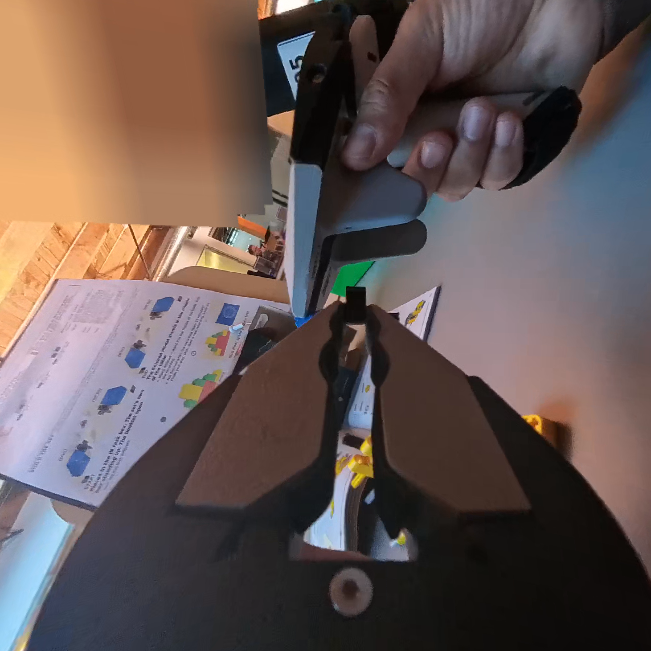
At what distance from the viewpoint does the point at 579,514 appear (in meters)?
0.058

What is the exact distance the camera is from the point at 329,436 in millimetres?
77

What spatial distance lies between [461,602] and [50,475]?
0.521 meters

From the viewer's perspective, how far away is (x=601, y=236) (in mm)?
148

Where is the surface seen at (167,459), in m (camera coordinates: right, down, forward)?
(-0.031, 0.027, 0.075)

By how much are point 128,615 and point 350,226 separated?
142 millimetres

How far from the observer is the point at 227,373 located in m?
0.454

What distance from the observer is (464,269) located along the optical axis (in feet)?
0.832

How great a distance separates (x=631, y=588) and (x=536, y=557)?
0.043 feet

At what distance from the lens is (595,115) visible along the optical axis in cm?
18.2

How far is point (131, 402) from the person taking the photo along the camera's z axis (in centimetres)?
45.5

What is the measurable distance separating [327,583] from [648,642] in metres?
0.044

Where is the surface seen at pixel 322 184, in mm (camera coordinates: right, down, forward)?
(0, -60, 158)

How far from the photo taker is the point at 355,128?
161 millimetres

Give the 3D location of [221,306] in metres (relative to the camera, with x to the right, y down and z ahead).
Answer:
(-0.136, -0.023, 0.501)

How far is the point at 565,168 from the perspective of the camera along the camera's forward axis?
7.42 inches
